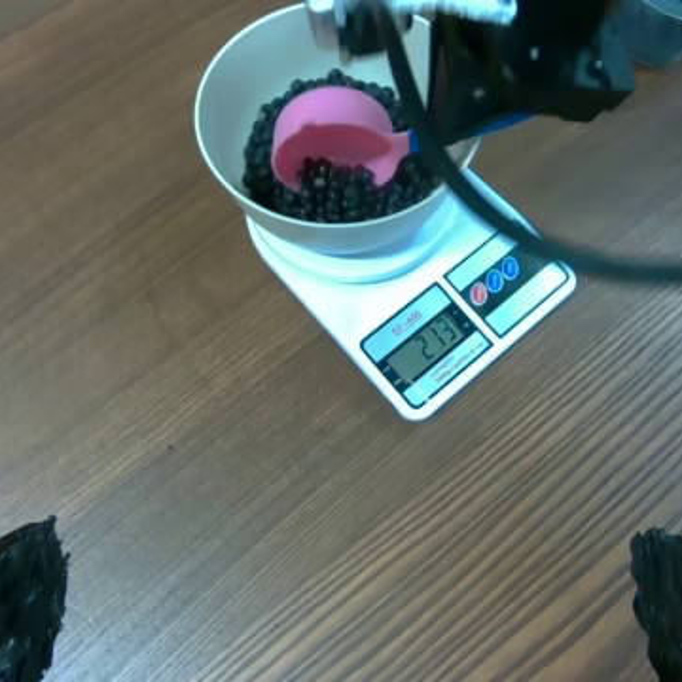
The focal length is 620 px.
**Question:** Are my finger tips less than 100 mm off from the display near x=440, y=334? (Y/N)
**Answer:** N.

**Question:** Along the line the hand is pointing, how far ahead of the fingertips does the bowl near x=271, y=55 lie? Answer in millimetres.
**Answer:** 358 mm.

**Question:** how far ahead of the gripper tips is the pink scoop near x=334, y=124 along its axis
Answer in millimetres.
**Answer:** 302 mm.

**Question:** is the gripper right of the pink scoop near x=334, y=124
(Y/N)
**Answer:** Y.

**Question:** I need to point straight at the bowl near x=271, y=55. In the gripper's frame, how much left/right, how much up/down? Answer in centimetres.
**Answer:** Left 5.9 cm and up 6.5 cm.

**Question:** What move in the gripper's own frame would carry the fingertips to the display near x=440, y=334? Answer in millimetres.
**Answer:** Right 48 mm, down 95 mm and forward 283 mm.

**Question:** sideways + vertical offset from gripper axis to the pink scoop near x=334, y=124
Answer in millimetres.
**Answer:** Left 17 mm and up 30 mm.

